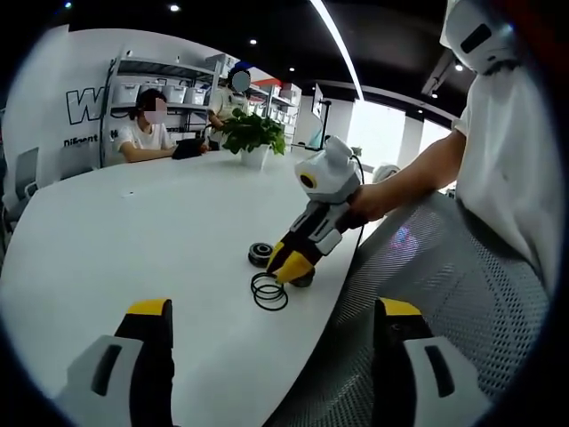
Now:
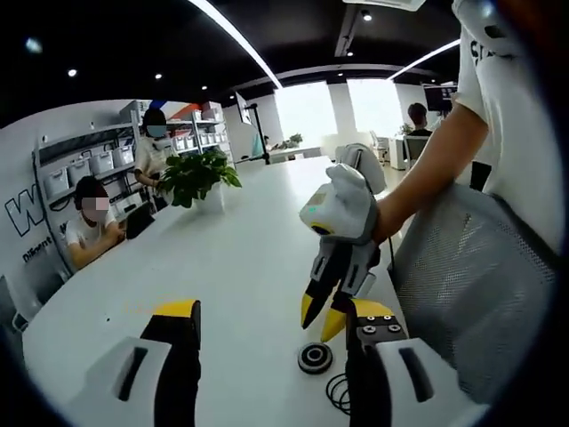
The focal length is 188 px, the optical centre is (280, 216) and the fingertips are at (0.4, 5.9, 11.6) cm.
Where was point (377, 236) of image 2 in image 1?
[353, 204]
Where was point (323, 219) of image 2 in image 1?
[310, 170]
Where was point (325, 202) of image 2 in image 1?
[316, 159]
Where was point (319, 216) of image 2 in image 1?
[308, 167]
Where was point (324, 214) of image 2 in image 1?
[312, 167]
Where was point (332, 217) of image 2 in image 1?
[318, 171]
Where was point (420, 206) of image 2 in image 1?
[401, 204]
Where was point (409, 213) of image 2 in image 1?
[390, 205]
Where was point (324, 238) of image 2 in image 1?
[311, 200]
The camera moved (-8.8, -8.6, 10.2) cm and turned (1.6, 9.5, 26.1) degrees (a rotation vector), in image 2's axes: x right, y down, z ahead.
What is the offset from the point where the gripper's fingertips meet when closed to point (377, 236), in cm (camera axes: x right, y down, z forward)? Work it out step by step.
In image 1: (353, 204)
Lens distortion: too large to triangulate
Depth ≈ 22.7 cm
Right of the camera ≈ 12.9 cm
Down from the camera ≈ 2.6 cm
From the fingertips = (right, down, depth) - fingertips = (12.9, 2.6, 22.7) - (0.4, 5.9, 11.6) = (12.5, -3.3, 11.1) cm
If I closed now, would that point be between the fingertips? no
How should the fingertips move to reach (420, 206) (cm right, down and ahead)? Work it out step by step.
In image 1: (401, 204)
Lens distortion: too large to triangulate
Depth ≈ 23.0 cm
Right of the camera ≈ 21.5 cm
Down from the camera ≈ -1.5 cm
From the fingertips = (right, down, depth) - fingertips = (21.5, -1.5, 23.0) - (0.4, 5.9, 11.6) = (21.1, -7.4, 11.4) cm
If I closed now, would that point be between the fingertips? no
